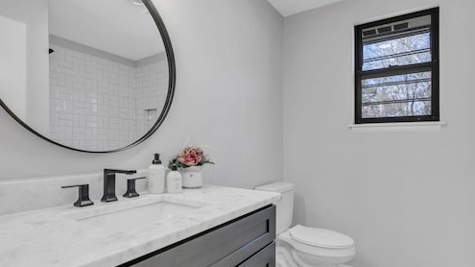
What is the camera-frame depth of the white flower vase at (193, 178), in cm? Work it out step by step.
Edges: (191, 166), (191, 188)
Physical size across the line of sight ≈ 12.0 cm
Size in the image = 188 - 166 = 22 px
Focal length ≈ 280 px
Distance from the camera = focal length * physical size / size in the image = 280 * 12.0 / 22 = 152.7 cm
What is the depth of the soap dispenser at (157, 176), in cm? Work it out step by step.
Edges: (157, 152), (155, 193)
Physical size across the line of sight ≈ 19.7 cm
Size in the image = sqrt((157 - 155)^2 + (193 - 152)^2) = 41 px
Distance from the camera = focal length * physical size / size in the image = 280 * 19.7 / 41 = 134.5 cm
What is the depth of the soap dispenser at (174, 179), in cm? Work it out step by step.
Edges: (173, 166), (174, 193)
Physical size across the line of sight ≈ 13.2 cm
Size in the image = sqrt((174 - 173)^2 + (193 - 166)^2) = 27 px
Distance from the camera = focal length * physical size / size in the image = 280 * 13.2 / 27 = 136.9 cm
